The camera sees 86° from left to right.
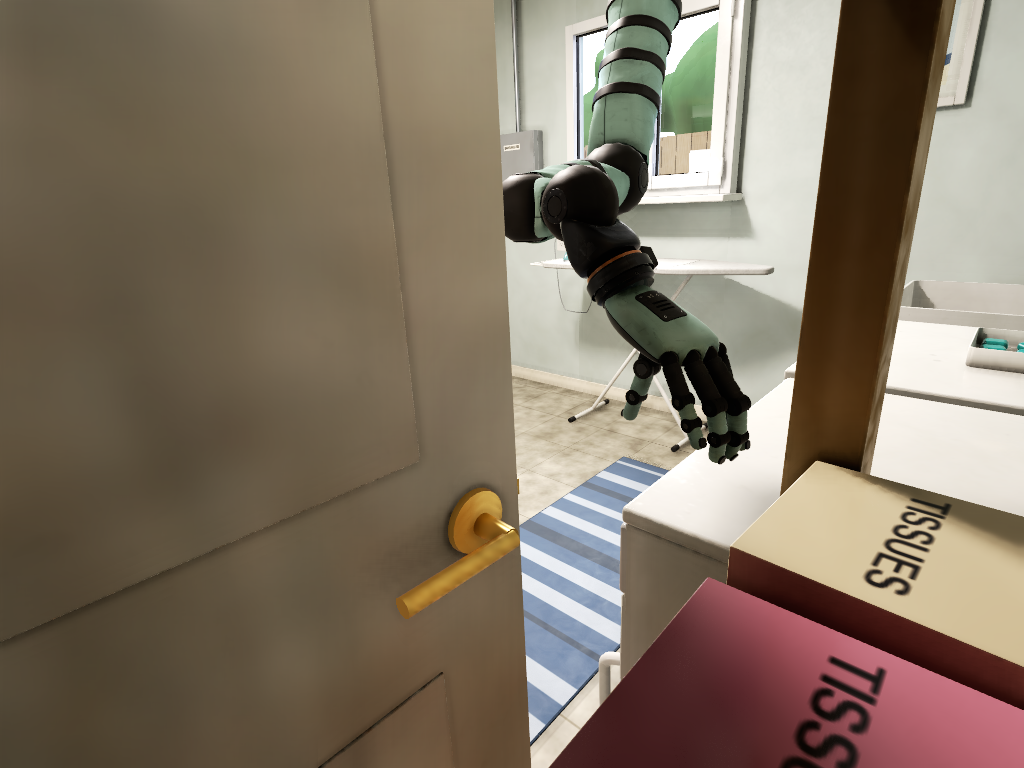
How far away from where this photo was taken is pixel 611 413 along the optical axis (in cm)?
316.4

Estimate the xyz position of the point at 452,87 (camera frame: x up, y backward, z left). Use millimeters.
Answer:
(217, -398, 43)

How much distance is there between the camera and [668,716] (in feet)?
0.53

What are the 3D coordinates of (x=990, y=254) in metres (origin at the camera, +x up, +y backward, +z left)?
(0.482, -2.030, -1.782)

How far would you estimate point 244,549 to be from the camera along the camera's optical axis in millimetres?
354

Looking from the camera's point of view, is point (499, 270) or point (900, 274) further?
point (499, 270)

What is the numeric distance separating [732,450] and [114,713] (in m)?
0.47

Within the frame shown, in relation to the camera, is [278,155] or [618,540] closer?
[278,155]

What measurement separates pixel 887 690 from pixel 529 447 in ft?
8.62

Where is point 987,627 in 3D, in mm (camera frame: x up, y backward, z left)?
(-84, -187, -163)

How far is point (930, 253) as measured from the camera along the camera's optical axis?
2.15 meters

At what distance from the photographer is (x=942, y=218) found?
2.10 metres

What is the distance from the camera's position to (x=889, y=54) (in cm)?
25.0

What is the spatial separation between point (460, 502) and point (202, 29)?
37.0 centimetres

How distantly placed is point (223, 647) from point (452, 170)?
0.37 metres

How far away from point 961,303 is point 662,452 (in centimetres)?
128.3

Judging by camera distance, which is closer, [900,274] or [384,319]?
[900,274]

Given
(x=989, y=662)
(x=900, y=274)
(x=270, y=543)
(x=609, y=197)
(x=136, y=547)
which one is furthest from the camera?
(x=609, y=197)

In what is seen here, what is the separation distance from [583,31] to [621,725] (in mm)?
3277

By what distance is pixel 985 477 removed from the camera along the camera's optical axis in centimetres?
66.5

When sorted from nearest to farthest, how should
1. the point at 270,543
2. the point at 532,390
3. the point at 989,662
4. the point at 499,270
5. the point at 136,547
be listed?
the point at 989,662 < the point at 136,547 < the point at 270,543 < the point at 499,270 < the point at 532,390

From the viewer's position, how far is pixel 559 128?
10.280ft

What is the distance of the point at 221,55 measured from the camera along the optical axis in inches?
11.41
